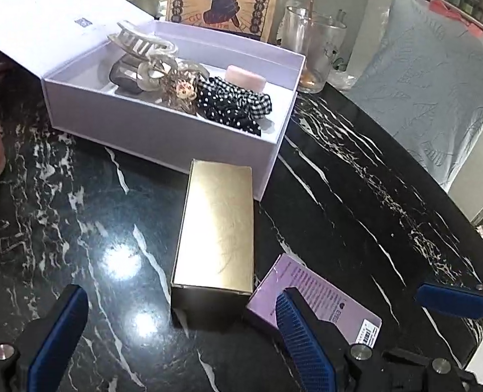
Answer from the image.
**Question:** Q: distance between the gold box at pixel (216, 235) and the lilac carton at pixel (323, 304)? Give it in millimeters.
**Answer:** Looks like 85 millimeters.

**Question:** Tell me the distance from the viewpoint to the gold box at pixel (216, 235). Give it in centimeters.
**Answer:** Around 17.5 centimeters.

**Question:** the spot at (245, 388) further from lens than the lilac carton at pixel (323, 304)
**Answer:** nope

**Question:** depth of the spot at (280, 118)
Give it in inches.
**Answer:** The camera is 13.7 inches from the spot at (280, 118).

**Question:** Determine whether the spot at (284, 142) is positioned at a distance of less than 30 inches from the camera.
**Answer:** yep

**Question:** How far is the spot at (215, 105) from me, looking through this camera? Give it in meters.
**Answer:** I'd say 0.304 meters.

